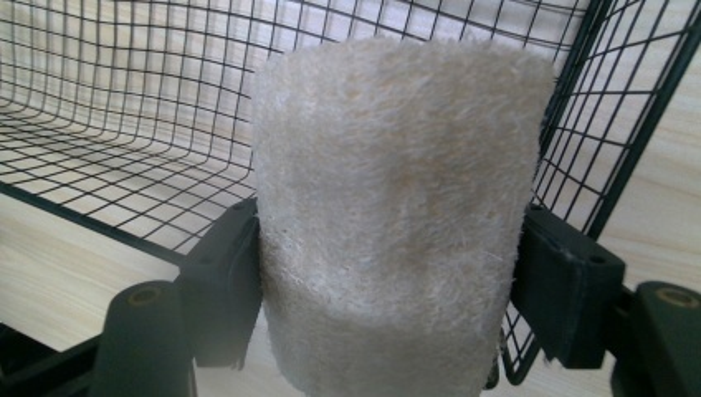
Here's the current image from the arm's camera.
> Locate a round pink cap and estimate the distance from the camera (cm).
I can't tell, because I don't see any round pink cap.
